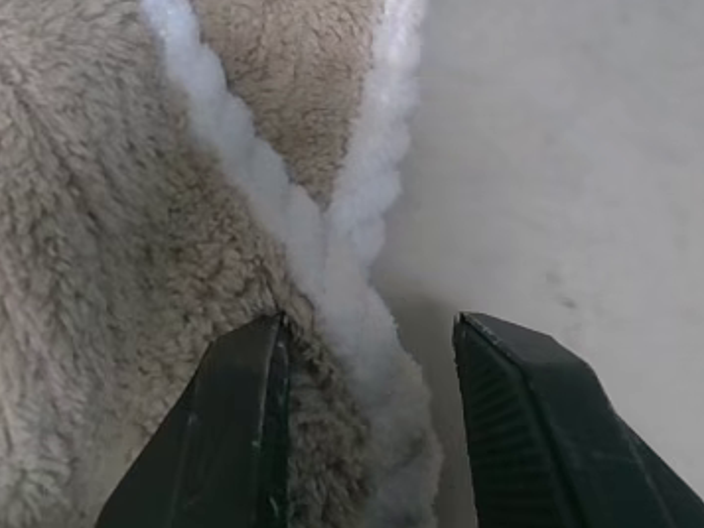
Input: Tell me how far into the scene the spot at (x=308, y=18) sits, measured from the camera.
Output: 11.7 centimeters.
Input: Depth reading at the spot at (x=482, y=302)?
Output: Somewhere near 10.8 centimeters.
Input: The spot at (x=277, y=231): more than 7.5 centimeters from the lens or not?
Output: yes
